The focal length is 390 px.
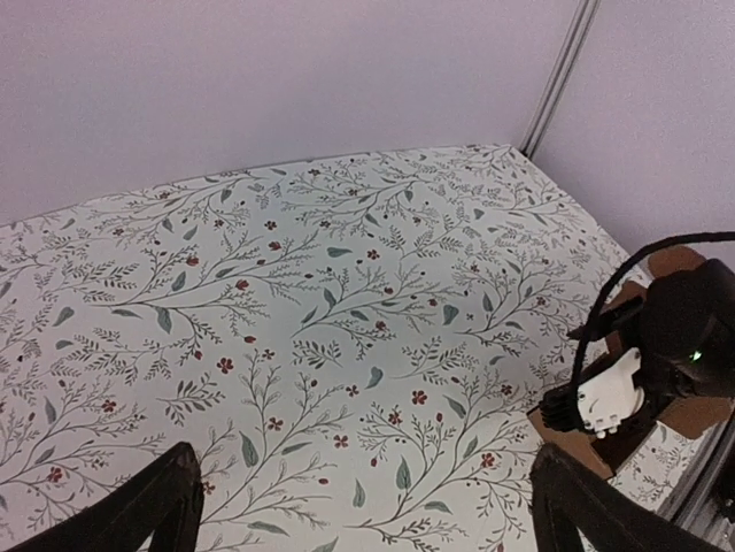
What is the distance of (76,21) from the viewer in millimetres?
307

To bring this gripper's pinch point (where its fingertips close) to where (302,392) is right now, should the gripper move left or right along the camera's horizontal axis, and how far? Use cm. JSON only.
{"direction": "left", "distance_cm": 6.0}

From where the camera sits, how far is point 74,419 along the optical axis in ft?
0.94

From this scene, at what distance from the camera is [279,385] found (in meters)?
0.36

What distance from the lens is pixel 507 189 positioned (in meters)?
0.69

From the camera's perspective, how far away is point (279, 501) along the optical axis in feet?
0.95

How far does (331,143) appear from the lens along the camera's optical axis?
0.63 meters

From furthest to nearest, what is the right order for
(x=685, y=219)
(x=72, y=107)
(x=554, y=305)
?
1. (x=685, y=219)
2. (x=554, y=305)
3. (x=72, y=107)

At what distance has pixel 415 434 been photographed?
354 mm

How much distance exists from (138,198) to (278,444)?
40.7cm

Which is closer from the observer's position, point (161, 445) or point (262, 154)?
point (161, 445)

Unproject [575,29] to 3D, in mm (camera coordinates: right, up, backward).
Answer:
(446, 506, -636)

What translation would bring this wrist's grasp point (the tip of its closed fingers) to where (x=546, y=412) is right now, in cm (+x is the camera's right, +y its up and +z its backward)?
(14.1, -5.8, -17.7)

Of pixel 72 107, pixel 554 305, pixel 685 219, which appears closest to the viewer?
pixel 72 107

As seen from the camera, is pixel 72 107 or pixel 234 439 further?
pixel 72 107

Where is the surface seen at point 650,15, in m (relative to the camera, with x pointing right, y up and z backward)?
(0.544, 0.483, -0.497)

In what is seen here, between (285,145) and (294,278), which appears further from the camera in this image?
(285,145)

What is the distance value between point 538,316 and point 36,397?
0.60 m

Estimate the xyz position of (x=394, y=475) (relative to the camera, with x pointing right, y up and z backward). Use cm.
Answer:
(2.7, -18.7, -32.3)

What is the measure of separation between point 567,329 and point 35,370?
2.138ft

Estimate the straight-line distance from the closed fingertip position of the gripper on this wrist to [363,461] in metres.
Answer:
0.27

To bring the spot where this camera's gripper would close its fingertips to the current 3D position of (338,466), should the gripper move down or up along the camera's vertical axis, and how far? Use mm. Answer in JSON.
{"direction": "down", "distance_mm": 123}

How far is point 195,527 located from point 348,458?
0.865 feet

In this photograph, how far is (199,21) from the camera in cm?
39.0

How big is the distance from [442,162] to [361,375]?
0.47 metres

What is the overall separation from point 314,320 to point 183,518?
1.130 feet

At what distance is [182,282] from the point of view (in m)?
0.42
